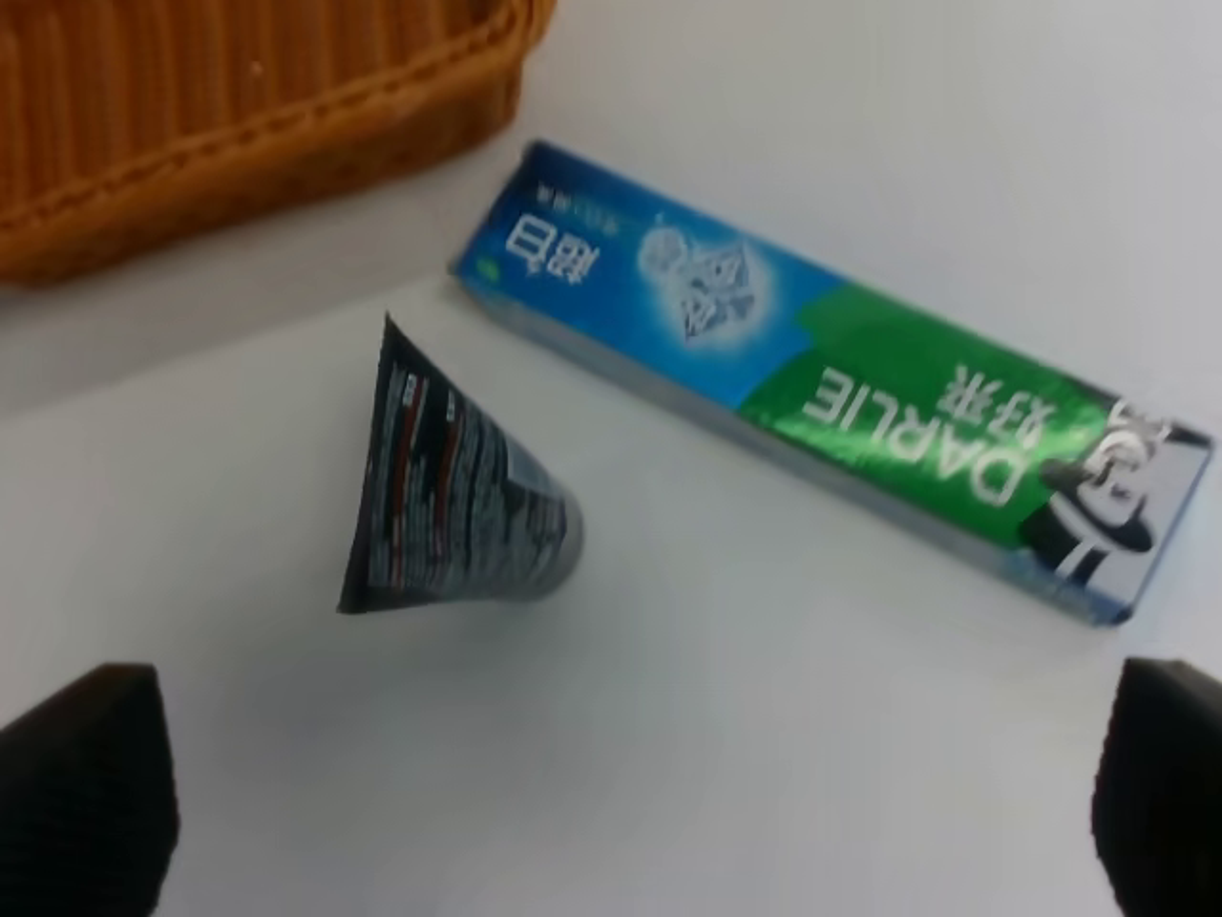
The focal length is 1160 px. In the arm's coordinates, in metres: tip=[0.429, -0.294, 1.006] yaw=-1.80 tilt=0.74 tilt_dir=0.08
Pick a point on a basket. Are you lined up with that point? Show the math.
Basket: pixel (163, 123)
Spot straight below the gripper: (823, 795)
Offset right in the picture ≈ -0.240 m
Offset up in the picture ≈ 0.259 m
Picture right, in the arm's axes = (cos(yaw), sin(yaw)) = (cos(-1.80), sin(-1.80)) = (-0.227, -0.974)
Picture up, in the arm's axes = (-sin(yaw), cos(yaw)) = (0.974, -0.227)
Move = offset right × picture right + offset up × picture up = -0.240 × (-0.227, -0.974) + 0.259 × (0.974, -0.227) = (0.307, 0.175) m
New position = tip + move = (0.429, -0.294) + (0.307, 0.175) = (0.736, -0.119) m
Distance to move = √(0.307² + 0.175²) = 0.353 m
Lined up (within 0.02 m)? 0.353 ≥ 0.02, so no
